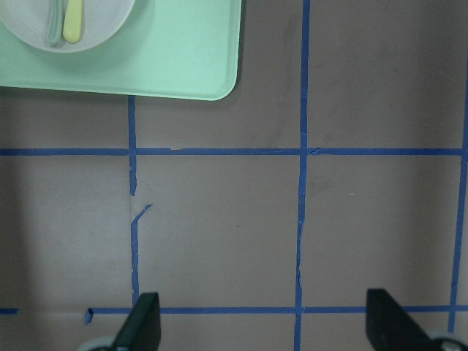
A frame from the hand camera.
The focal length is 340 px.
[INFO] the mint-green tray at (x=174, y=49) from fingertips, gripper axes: 9.7 centimetres to the left; 19.7 centimetres up; 31.7 centimetres forward
